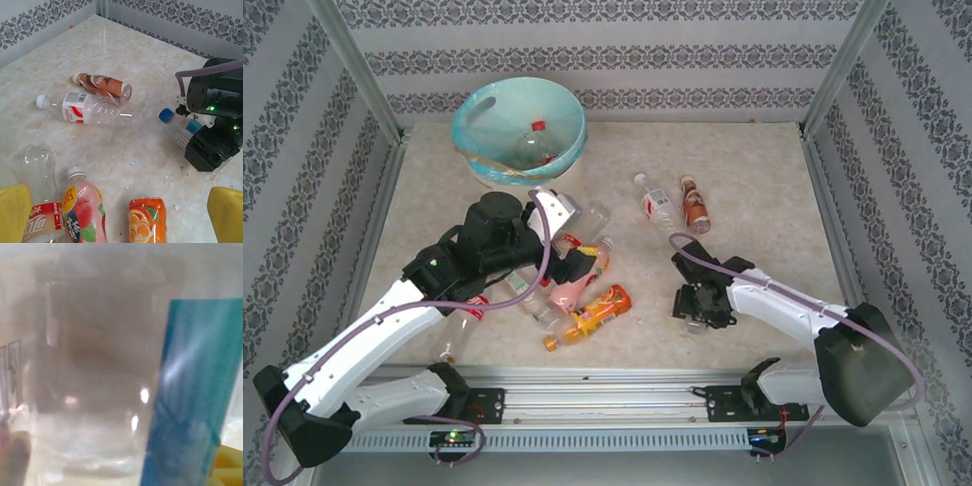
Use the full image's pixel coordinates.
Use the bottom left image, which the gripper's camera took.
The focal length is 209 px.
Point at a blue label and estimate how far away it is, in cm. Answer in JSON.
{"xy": [196, 391], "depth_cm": 10.6}
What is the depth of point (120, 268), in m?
0.09
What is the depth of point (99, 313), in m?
0.09
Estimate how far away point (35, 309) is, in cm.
9.2
